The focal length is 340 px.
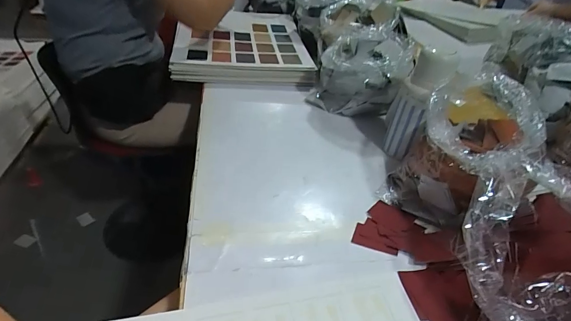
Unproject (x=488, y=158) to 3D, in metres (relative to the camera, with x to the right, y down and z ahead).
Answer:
(0.256, -0.002, 0.422)

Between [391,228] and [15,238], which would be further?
[15,238]

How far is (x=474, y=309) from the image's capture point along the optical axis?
0.390 metres

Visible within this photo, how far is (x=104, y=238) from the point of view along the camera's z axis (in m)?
1.373

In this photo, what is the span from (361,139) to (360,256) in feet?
1.007

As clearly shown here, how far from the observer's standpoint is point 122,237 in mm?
1369

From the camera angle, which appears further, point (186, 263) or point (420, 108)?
point (420, 108)

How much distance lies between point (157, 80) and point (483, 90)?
31.09 inches

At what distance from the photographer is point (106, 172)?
152.3cm

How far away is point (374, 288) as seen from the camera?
0.426 metres

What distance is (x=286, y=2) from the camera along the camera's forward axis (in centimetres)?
124.8

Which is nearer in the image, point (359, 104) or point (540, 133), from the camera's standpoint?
point (540, 133)

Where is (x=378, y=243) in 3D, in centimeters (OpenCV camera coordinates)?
(13.7, 12.3, 49.6)

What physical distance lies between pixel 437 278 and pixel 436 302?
0.115ft

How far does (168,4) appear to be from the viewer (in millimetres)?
879

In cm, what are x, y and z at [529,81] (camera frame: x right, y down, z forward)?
(55.7, -18.0, 76.3)

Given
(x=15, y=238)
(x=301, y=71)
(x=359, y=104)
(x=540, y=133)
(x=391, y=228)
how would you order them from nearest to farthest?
(x=540, y=133)
(x=391, y=228)
(x=359, y=104)
(x=301, y=71)
(x=15, y=238)

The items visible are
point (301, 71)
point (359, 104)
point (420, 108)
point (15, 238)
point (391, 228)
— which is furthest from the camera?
point (15, 238)

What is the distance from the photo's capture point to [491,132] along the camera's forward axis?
0.562 meters

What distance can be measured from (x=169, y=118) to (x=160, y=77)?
0.113 metres

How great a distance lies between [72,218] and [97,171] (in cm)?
22.0

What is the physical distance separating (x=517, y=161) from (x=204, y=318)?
41.3 centimetres

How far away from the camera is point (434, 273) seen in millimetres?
457
